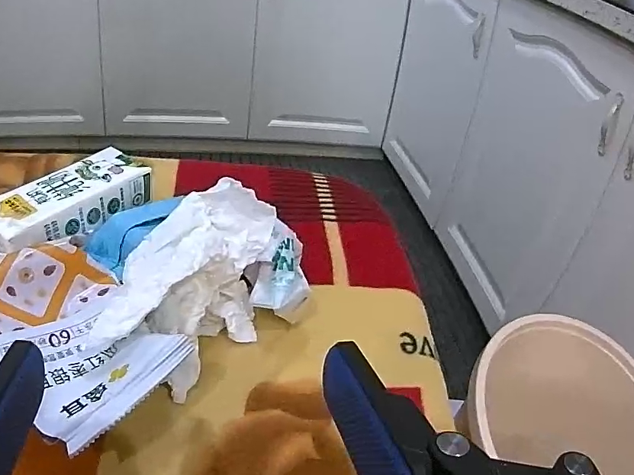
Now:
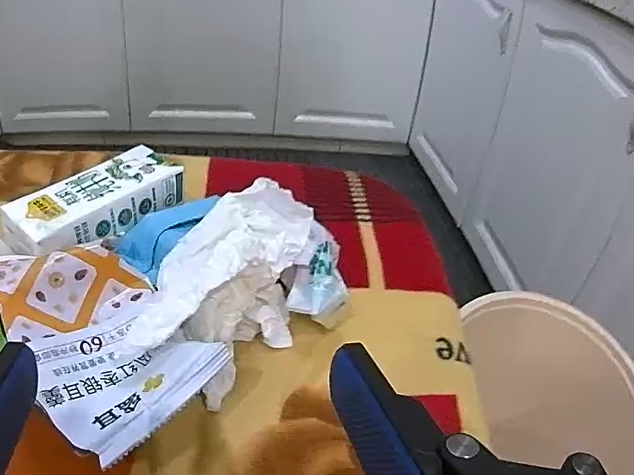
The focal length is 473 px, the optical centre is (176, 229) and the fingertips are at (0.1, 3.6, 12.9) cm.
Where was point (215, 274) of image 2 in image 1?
[178, 269]
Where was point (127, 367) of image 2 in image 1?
[94, 359]
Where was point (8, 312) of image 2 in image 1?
out of view
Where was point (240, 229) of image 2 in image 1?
[204, 227]
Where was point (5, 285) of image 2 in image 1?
out of view
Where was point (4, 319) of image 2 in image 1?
out of view
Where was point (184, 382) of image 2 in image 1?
[147, 372]
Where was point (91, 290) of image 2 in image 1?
[59, 285]
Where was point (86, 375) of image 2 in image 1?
[54, 366]
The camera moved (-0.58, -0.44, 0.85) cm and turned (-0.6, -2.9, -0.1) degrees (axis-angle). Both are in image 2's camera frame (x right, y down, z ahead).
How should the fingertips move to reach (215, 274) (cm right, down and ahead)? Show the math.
In image 1: (178, 269)
Lens distortion: too large to triangulate
Depth ≈ 22.9 cm
Right of the camera = (x - centre x) · depth / focal length = (215 - 176) · 22.9 / 473 = 1.9 cm
Down from the camera = (y - centre y) · depth / focal length = (274 - 229) · 22.9 / 473 = 2.2 cm
Offset = (right, down, depth) - fingertips = (1.9, 2.2, 22.9) - (0.1, 3.6, 12.9) = (1.8, -1.4, 10.0) cm
Between the fingers? no
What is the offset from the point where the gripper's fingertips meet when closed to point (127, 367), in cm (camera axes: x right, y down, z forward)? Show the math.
In image 1: (94, 359)
Lens distortion: too large to triangulate
Depth ≈ 22.0 cm
Right of the camera ≈ -2.4 cm
Down from the camera ≈ 6.7 cm
Offset = (right, down, depth) - fingertips = (-2.4, 6.7, 22.0) - (0.1, 3.6, 12.9) = (-2.5, 3.1, 9.1) cm
Between the fingers? no
